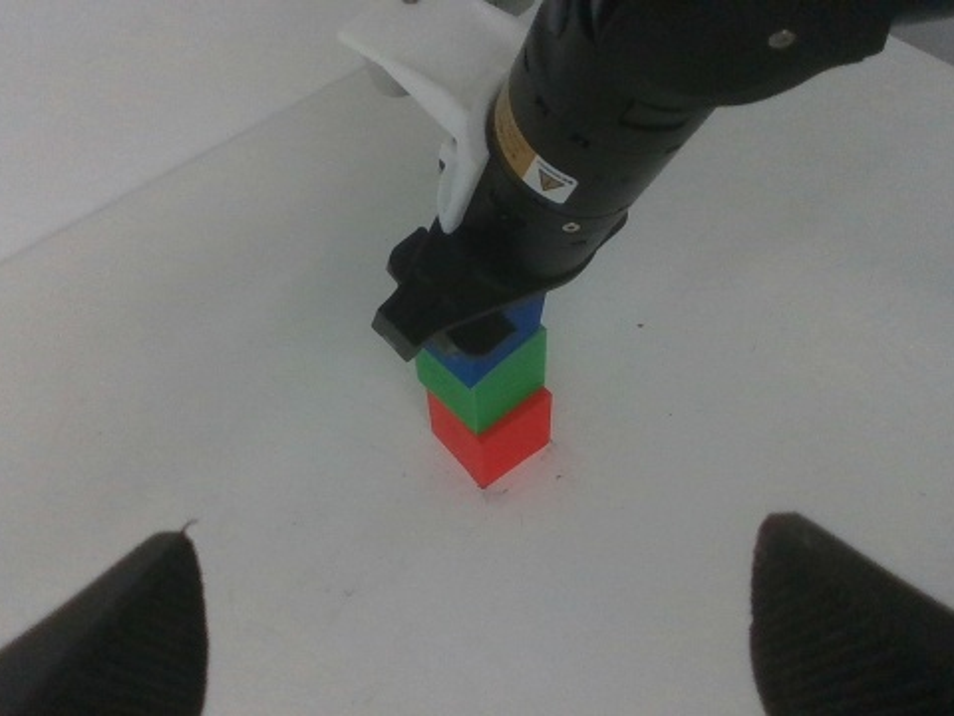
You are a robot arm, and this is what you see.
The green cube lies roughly 33 centimetres from the fingertips.
